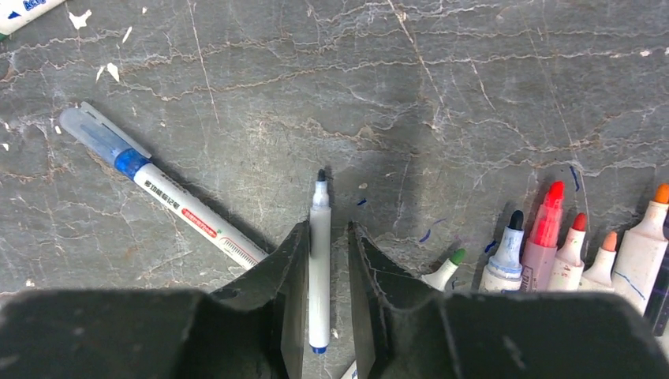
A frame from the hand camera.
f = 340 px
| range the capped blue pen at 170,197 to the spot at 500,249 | 142 mm |
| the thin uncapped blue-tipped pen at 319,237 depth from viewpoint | 148 mm |
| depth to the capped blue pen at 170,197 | 149 mm |
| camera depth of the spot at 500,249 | 139 mm |
